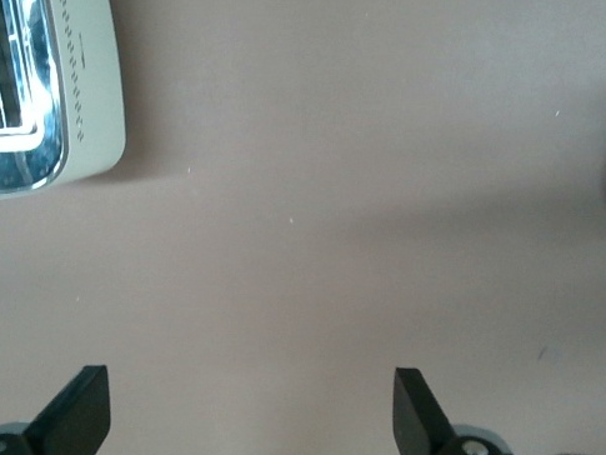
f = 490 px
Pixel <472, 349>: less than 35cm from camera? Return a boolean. False
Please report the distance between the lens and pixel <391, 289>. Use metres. That's 0.620m.
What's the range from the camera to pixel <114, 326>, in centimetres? The depth is 62.4cm.
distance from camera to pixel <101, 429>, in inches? Estimated at 5.8in.
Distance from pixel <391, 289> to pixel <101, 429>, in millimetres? Just about 504mm.
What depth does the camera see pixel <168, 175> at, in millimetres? I'd say 586mm.
